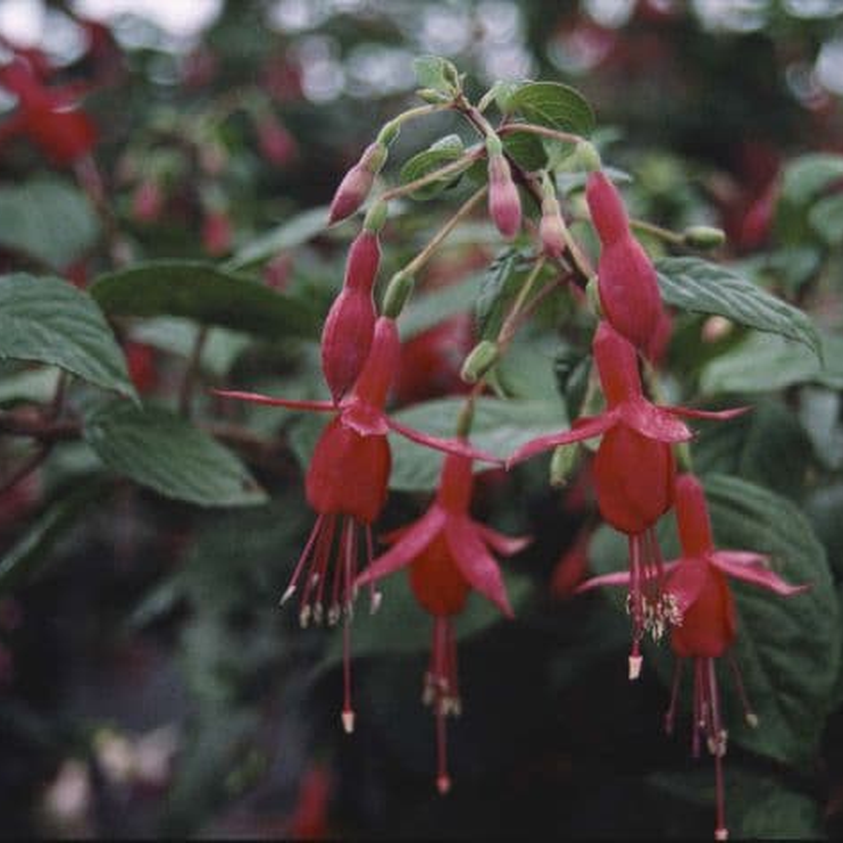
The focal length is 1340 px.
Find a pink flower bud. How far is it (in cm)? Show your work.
Location: (350, 318)
Edge pixels: (334, 399), (368, 233)
Span in the image = √((368 − 334)² + (399 − 233)²) = 169 px
True span ≈ 3.0 cm
Distance from the camera = focal length × true span ÷ span in the image = 1340 × 3.0 ÷ 169 = 23.8 cm
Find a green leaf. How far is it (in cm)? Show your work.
Location: (779, 622)
Edge pixels: (758, 486), (801, 765)
Span in the image = √((801 − 758)² + (765 − 486)²) = 282 px
True span ≈ 5.7 cm
Distance from the camera = focal length × true span ÷ span in the image = 1340 × 5.7 ÷ 282 = 27.1 cm
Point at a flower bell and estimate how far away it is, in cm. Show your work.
Location: (633, 472)
Edge pixels: (604, 322), (636, 676)
Span in the image = √((636 − 604)² + (676 − 322)²) = 355 px
True span ≈ 6.3 cm
Distance from the camera = focal length × true span ÷ span in the image = 1340 × 6.3 ÷ 355 = 23.8 cm
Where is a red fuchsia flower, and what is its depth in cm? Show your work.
Location: (350, 488)
Edge pixels: (347, 731), (383, 317)
Span in the image = √((383 − 347)² + (731 − 317)²) = 416 px
True span ≈ 7.6 cm
Distance from the camera = focal length × true span ÷ span in the image = 1340 × 7.6 ÷ 416 = 24.5 cm
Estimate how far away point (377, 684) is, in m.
0.374
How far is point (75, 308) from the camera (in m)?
0.270
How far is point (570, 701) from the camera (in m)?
0.366
